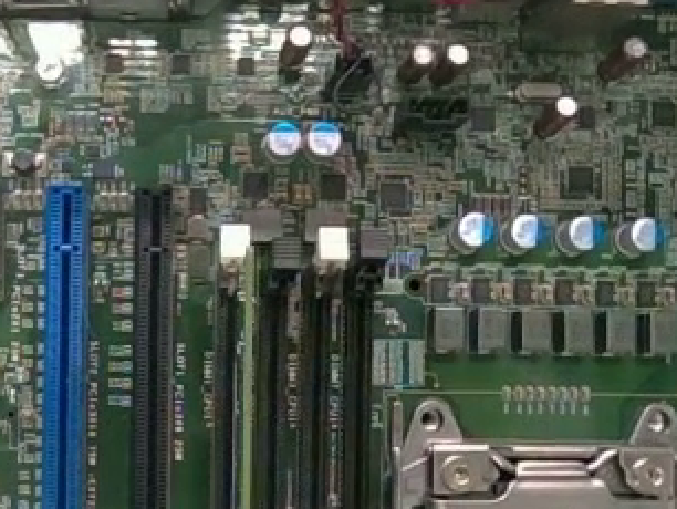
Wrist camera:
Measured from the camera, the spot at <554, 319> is 22.2 cm away.
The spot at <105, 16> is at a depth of 21.5 cm.
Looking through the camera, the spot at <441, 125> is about 22.2 cm away.
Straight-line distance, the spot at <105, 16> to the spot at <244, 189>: 5.4 cm.
